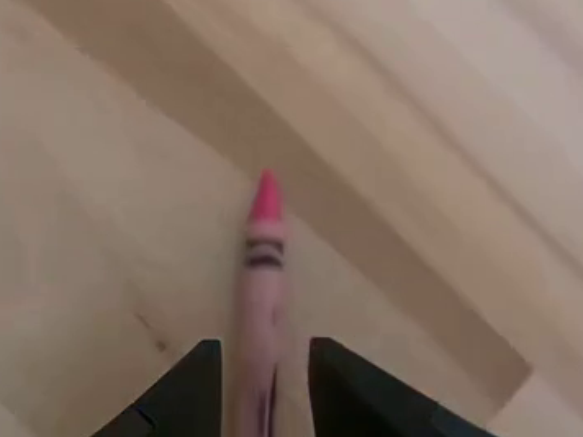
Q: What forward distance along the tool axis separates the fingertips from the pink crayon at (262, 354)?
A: 0.9 centimetres
